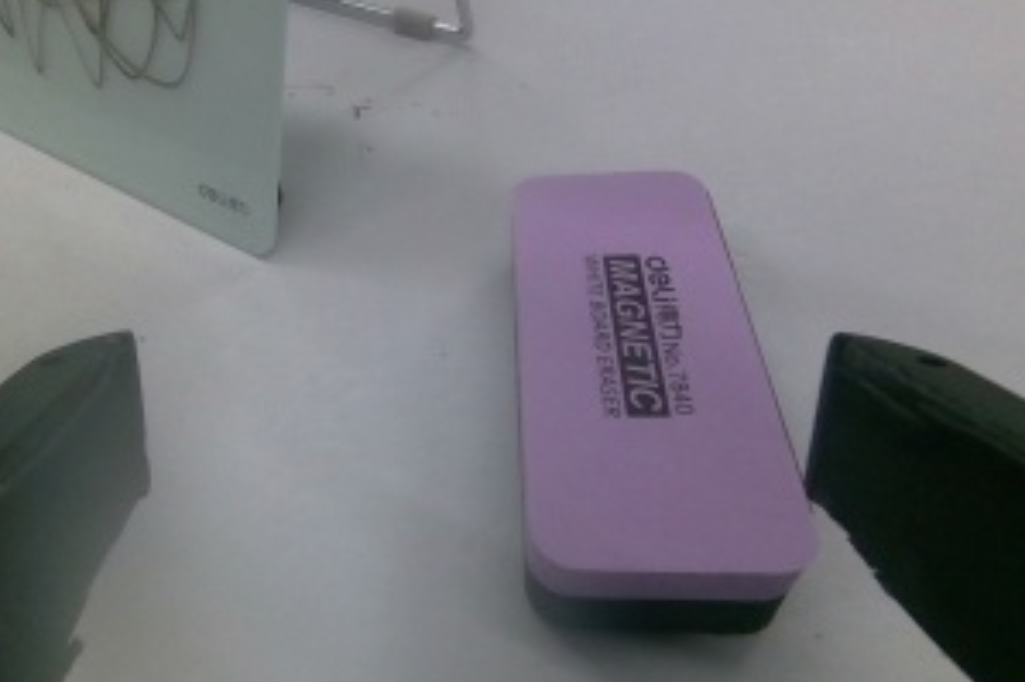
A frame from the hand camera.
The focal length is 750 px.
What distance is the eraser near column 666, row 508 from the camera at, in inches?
5.3 in
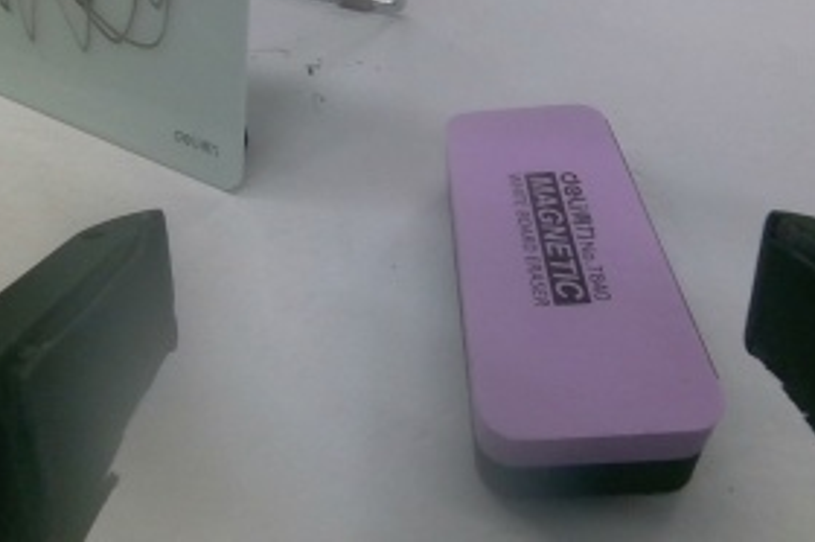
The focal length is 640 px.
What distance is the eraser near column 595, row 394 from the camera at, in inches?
5.1 in
